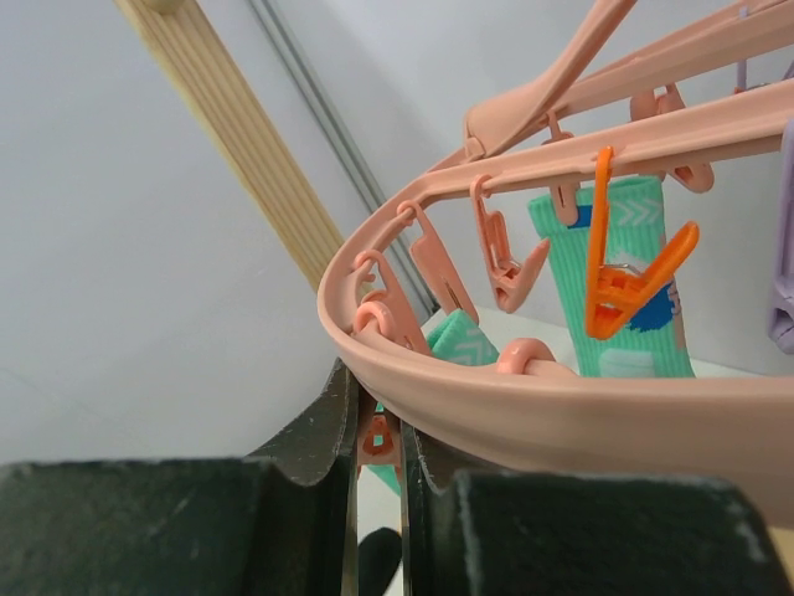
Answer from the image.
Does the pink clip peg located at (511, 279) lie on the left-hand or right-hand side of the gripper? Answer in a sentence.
Aligning the TCP with the pink clip peg located at (511, 279) requires a shift to the right.
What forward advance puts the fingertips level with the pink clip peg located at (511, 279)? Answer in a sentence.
Along where the gripper points, the separation between its tips and the pink clip peg located at (511, 279) is 78 millimeters.
